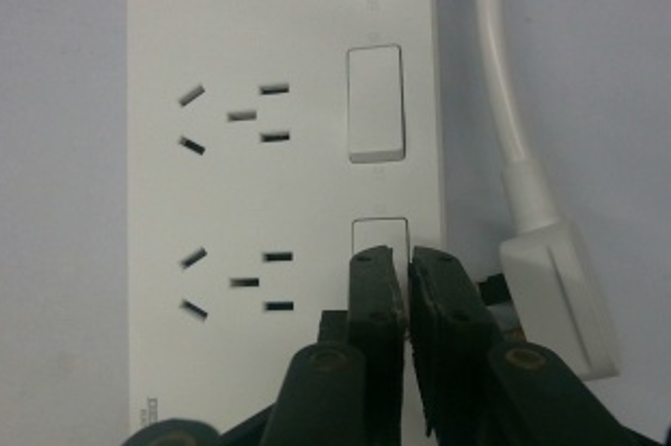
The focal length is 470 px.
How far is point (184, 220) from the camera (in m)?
0.125
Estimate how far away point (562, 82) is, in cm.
13.4
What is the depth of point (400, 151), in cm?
11.4
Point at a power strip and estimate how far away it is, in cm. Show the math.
Location: (285, 89)
Edge pixels: (130, 215), (441, 215)
Apparent span = 441 - 130 = 311 px
Real span ≈ 8.3 cm
Distance from the camera = focal length × real span / apparent span = 470 × 8.3 / 311 = 12.5 cm
